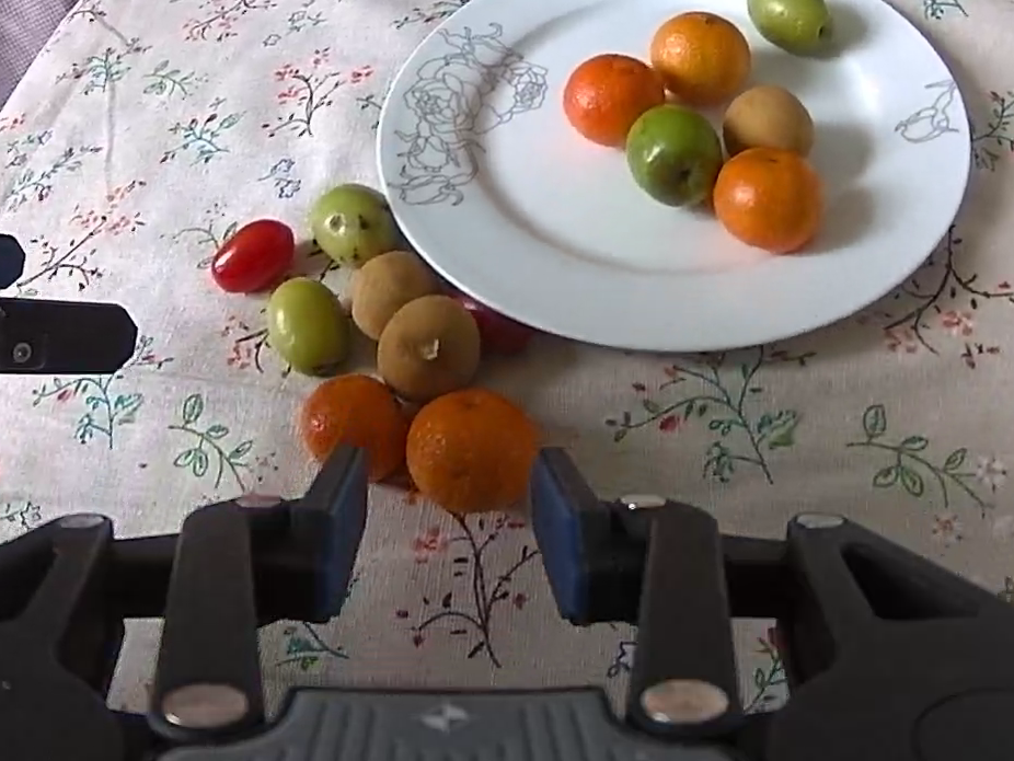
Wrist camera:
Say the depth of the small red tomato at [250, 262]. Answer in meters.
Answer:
Roughly 0.273 metres.
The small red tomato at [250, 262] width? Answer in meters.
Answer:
Roughly 0.028 metres.
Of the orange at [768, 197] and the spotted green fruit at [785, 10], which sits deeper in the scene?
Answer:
The spotted green fruit.
